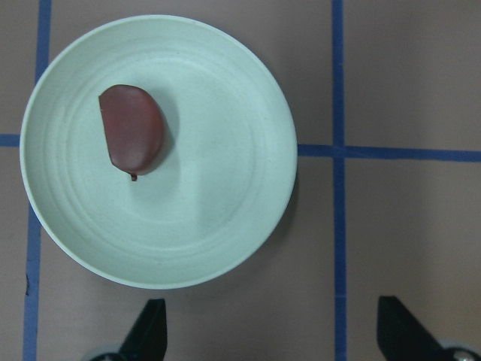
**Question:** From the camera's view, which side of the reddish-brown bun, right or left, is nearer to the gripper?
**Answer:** right

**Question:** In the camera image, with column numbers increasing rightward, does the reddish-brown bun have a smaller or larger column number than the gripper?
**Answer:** smaller

